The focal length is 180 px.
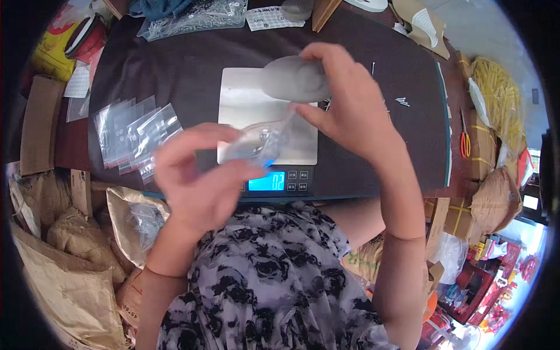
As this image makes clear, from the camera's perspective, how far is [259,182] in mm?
302

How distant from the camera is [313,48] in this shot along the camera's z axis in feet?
0.46

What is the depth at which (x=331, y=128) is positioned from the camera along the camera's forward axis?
169mm

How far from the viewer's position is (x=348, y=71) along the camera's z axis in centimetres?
13.1

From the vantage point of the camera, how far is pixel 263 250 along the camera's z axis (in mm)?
292

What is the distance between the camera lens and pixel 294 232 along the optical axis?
1.106ft

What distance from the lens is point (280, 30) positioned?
0.917 feet

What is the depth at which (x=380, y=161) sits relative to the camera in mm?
162

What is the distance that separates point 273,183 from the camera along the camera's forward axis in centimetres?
30.4
